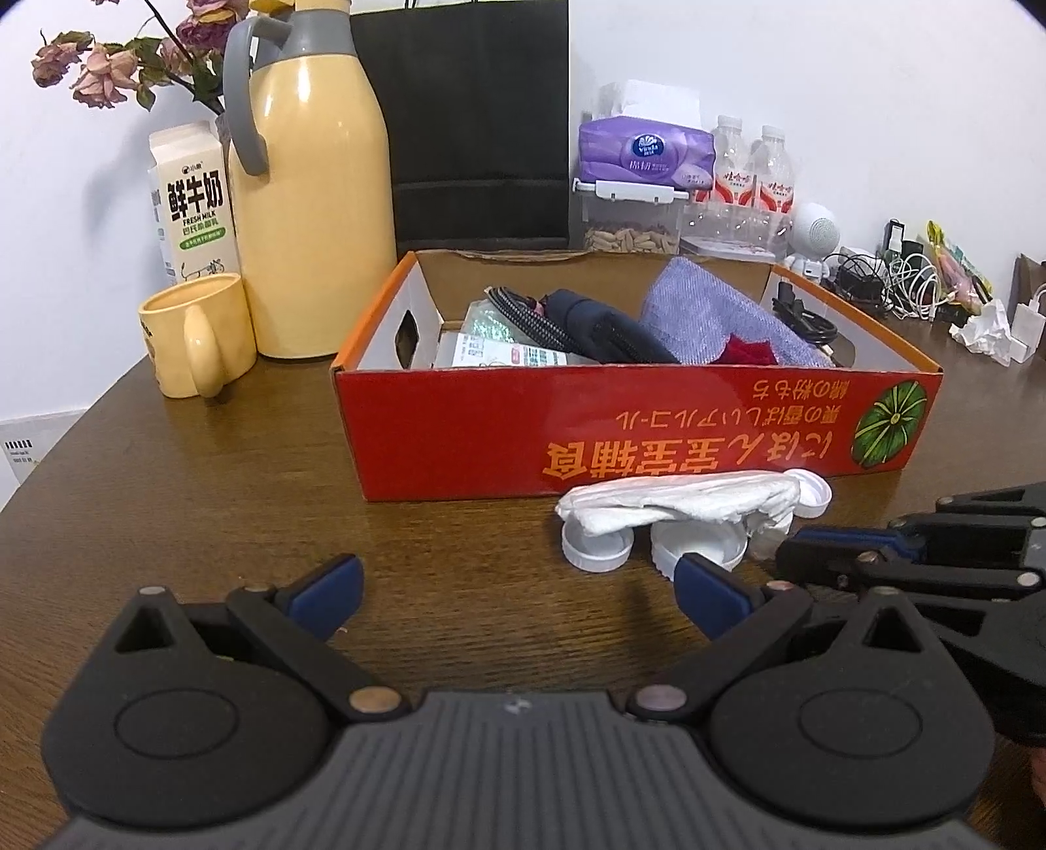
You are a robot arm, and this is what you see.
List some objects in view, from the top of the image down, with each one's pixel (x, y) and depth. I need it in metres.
- purple tissue pack: [620, 148], 0.407 m
- clear plastic bottle: [773, 170], 0.500 m
- yellow thermos jug: [310, 180], 0.298 m
- clear plastic bottle: [734, 180], 0.499 m
- milk carton: [191, 202], 0.353 m
- clear plastic container: [618, 217], 0.447 m
- purple cloth: [693, 312], 0.289 m
- yellow mug: [199, 334], 0.275 m
- red cardboard box: [415, 430], 0.201 m
- white plastic bottle cap: [816, 494], 0.212 m
- crumpled white tissue: [766, 502], 0.157 m
- white plastic bottle cap: [725, 544], 0.178 m
- white plastic bottle cap: [607, 552], 0.186 m

